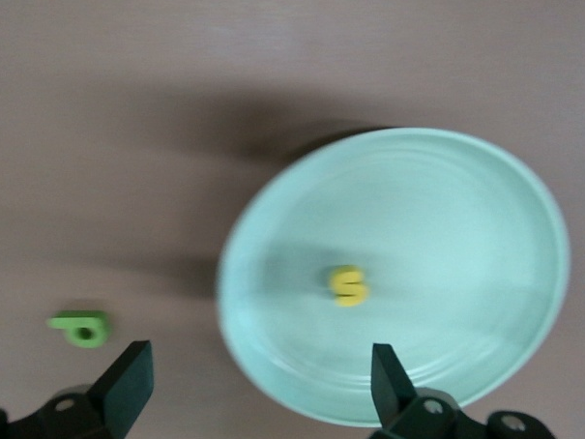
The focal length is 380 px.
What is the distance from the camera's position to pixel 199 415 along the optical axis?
27.6 cm

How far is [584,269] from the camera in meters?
0.241

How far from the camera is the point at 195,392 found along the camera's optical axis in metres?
0.268

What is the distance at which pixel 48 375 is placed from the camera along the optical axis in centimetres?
25.9

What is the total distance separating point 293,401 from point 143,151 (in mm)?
181

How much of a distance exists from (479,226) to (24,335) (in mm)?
300

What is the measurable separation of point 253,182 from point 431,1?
0.423ft

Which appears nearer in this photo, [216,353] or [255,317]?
[255,317]

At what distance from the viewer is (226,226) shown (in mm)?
223

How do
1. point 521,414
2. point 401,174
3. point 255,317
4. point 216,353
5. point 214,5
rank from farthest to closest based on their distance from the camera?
point 216,353 > point 255,317 > point 401,174 > point 214,5 > point 521,414

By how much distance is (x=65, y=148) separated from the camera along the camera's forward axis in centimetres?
20.3

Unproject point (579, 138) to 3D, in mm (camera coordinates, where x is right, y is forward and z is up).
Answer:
(162, 210, 46)

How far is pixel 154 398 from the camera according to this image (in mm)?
270

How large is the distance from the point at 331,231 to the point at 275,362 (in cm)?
9.6

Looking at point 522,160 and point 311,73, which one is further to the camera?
point 522,160

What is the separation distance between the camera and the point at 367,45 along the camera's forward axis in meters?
0.189

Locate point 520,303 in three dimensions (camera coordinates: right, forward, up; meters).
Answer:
(0.142, 0.233, -0.052)

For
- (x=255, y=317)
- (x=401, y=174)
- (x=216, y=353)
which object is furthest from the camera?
(x=216, y=353)

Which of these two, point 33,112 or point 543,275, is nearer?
point 33,112

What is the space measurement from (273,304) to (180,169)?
0.100 meters

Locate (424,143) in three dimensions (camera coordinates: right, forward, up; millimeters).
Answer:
(68, 193, 39)

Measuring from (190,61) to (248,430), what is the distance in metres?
0.260

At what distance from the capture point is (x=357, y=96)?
198mm
